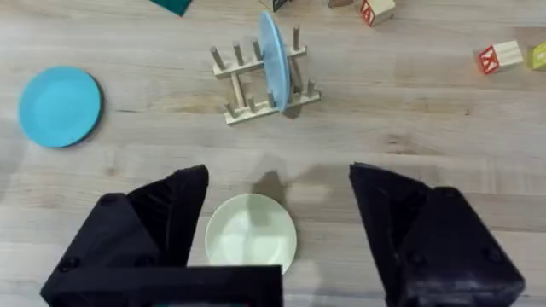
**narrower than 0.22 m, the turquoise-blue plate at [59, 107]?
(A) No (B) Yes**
(B) Yes

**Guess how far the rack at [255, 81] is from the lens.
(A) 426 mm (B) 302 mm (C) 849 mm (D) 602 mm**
(A) 426 mm

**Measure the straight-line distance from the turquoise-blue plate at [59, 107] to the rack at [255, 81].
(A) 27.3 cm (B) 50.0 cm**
(A) 27.3 cm

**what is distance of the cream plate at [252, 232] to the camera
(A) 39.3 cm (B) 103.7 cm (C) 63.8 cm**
(A) 39.3 cm

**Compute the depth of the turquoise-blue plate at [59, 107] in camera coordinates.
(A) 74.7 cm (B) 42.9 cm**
(B) 42.9 cm

